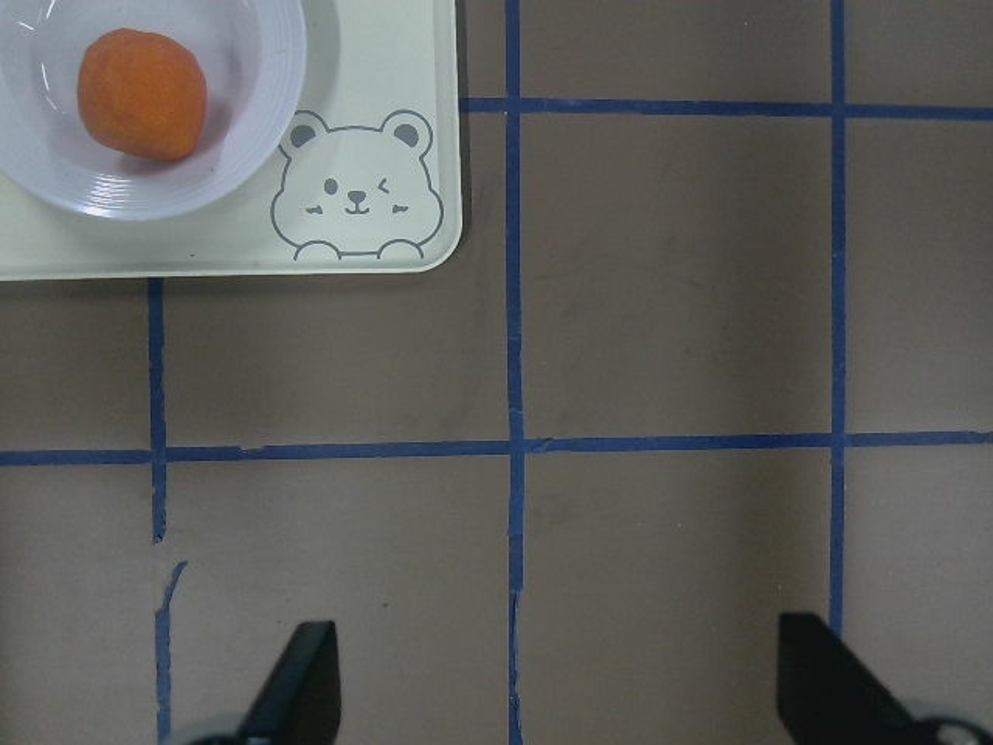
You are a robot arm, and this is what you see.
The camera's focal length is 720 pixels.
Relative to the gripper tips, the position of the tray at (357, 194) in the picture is higher.
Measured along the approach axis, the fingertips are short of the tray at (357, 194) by 13.8 inches.
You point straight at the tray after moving 4.3 inches to the left and 5.6 inches up.
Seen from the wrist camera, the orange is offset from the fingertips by 8.6 inches to the left.
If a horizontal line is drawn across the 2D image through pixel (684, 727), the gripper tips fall above it.
